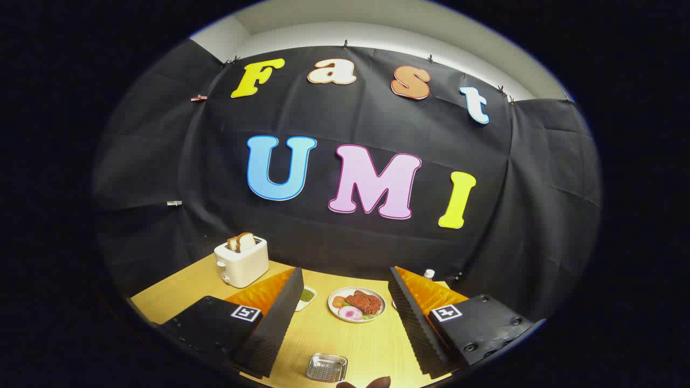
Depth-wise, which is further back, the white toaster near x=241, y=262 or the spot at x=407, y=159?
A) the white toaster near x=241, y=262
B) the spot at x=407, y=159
B
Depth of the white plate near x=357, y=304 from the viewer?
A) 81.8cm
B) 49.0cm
B
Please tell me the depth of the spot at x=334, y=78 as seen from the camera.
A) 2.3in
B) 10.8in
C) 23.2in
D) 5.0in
C
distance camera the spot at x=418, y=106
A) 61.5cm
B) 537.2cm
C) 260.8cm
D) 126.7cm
A
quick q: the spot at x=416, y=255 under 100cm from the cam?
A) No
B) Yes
B
